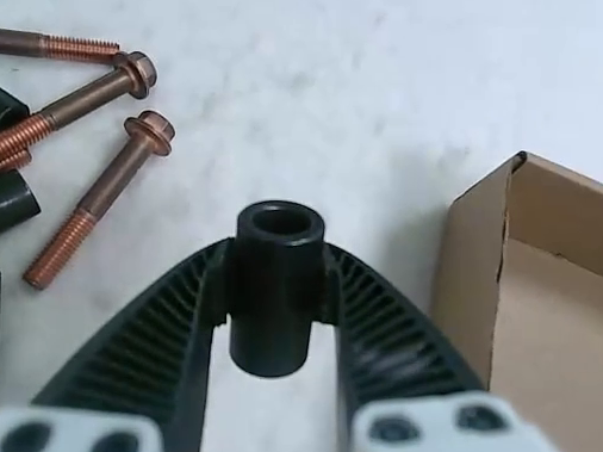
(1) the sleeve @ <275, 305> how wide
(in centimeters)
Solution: 2.2 cm
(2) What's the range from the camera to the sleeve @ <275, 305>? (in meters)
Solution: 0.122 m
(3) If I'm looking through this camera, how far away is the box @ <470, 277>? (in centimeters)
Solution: 20.0 cm
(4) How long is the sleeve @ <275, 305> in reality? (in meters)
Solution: 0.043 m
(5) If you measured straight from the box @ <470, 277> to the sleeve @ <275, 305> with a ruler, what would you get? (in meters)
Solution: 0.103 m
